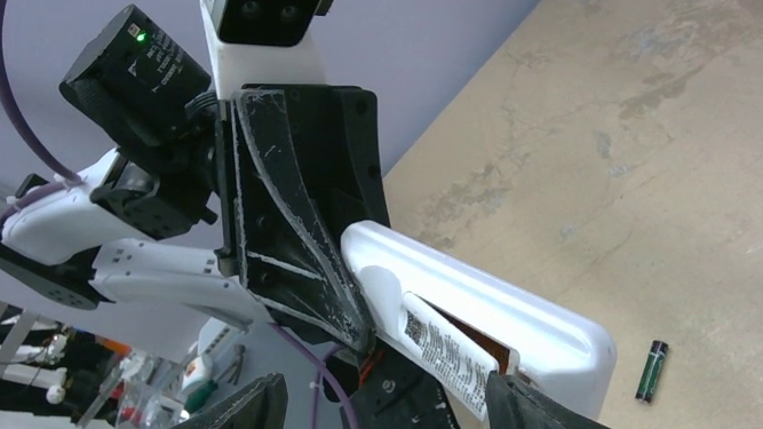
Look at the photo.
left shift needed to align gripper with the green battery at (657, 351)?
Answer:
No
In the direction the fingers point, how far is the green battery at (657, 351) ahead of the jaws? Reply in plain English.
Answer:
In the pointing direction, the distance still to close between the jaws and the green battery at (657, 351) is 111 mm.
